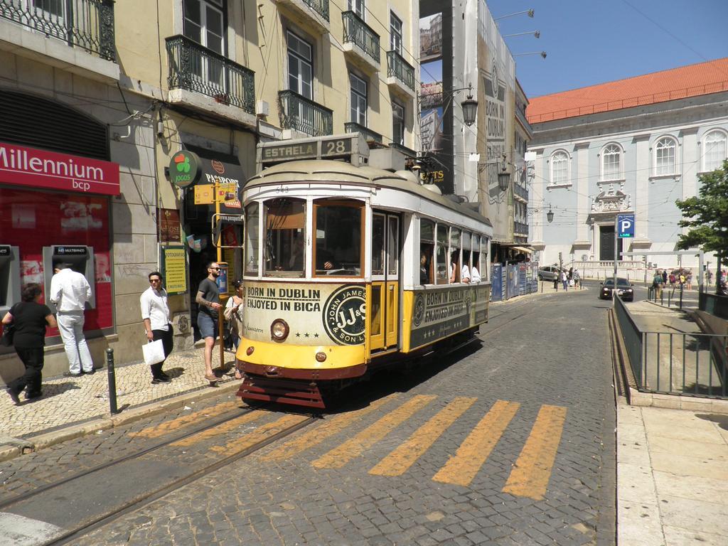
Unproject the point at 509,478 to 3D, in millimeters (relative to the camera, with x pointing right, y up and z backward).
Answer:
(1356, -1913, -4785)

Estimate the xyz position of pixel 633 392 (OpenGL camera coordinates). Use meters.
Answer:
(3.89, -1.73, -7.40)

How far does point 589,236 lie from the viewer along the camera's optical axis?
5500cm

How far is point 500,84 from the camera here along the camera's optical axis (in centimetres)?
3756

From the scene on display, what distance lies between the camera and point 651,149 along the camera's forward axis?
51.4m

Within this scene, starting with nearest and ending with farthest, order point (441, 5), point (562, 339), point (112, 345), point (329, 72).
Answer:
point (112, 345), point (562, 339), point (329, 72), point (441, 5)

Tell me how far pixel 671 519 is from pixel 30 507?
16.8 ft

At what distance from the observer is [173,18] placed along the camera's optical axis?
35.4ft

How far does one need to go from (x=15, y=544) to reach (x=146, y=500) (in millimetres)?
926

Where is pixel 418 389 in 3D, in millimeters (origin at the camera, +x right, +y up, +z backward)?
(861, -1841, -8125)

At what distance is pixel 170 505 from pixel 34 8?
8292 millimetres

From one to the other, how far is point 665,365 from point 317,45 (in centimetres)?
1300

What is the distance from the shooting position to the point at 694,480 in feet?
15.6

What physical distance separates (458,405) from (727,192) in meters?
11.4

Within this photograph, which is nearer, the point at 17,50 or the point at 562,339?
the point at 17,50

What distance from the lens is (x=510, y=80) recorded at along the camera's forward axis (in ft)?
134

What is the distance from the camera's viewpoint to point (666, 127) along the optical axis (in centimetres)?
5050

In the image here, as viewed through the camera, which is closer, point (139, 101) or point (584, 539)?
point (584, 539)

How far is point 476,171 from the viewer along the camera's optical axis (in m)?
32.8

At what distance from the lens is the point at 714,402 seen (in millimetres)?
6891

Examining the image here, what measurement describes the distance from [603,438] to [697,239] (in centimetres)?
1189

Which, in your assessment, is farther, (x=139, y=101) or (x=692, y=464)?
(x=139, y=101)

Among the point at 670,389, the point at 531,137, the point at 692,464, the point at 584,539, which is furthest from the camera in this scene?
the point at 531,137
